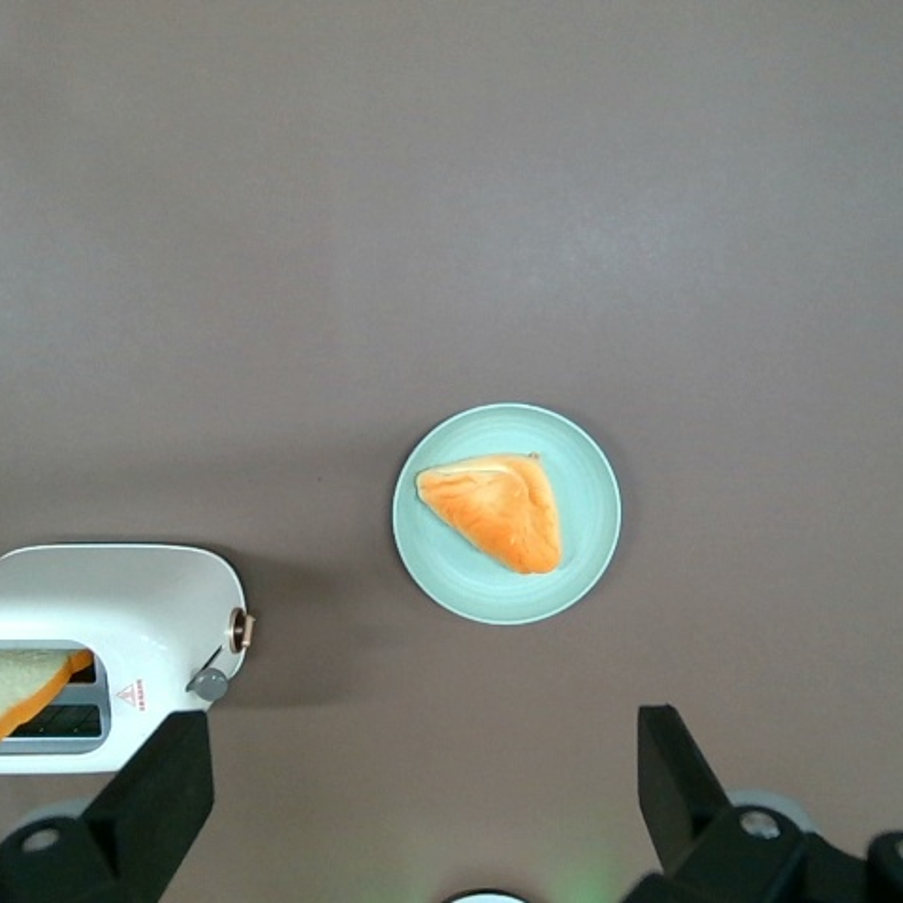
If the robot turned its wrist camera as little as possible so that the toaster seen at (160, 619) ended up dead centre, would it turn right or left?
(1) left
(2) right
-> (1) left
A puck slides from the toaster seen at (160, 619) horizontally toward the right border of the image. Will it go over the image's central vertical line?
(1) no
(2) yes
-> (2) yes
